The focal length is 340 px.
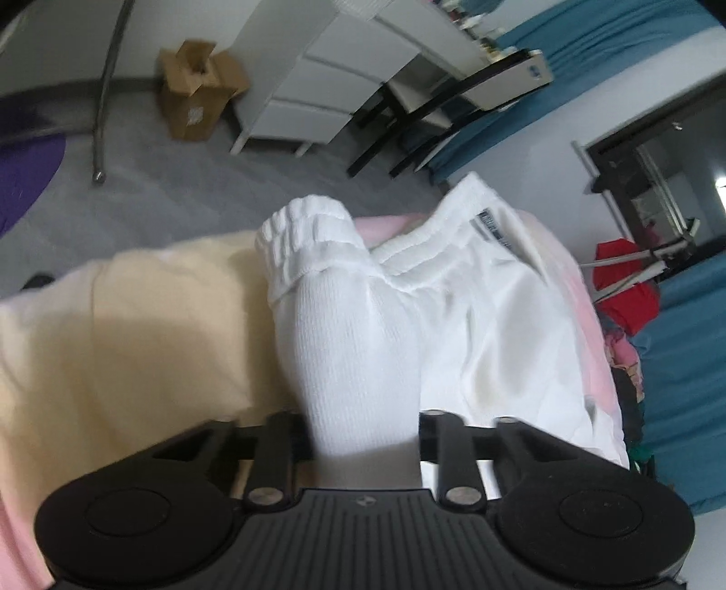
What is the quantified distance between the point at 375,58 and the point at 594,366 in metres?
1.09

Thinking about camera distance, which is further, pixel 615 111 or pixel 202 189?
pixel 615 111

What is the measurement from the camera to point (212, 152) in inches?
42.72

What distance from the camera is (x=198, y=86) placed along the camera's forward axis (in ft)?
2.70

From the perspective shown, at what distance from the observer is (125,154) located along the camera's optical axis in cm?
85.1

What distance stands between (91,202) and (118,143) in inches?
10.74

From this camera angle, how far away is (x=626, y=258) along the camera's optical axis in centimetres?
107.1

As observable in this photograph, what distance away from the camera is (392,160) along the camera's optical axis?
1.83 m

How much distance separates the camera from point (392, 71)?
967 millimetres

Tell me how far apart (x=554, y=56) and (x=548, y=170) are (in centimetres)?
72.8

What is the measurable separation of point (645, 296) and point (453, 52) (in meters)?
1.30

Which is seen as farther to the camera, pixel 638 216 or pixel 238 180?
pixel 638 216

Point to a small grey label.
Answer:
[492, 227]

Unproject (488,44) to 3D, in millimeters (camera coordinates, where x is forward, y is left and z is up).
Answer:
(1202, -602, 1339)

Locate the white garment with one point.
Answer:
[454, 318]

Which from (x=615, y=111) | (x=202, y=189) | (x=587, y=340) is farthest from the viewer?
(x=615, y=111)

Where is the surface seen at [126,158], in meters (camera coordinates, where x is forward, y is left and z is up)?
(0.851, 0.820, 0.531)

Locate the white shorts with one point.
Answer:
(454, 291)

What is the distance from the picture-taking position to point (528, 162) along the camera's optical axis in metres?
1.69

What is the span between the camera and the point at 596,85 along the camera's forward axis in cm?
124.2

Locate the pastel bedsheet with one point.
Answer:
[136,318]

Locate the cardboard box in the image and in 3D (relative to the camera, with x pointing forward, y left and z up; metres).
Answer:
[195, 91], at (0.834, 0.564, 0.735)
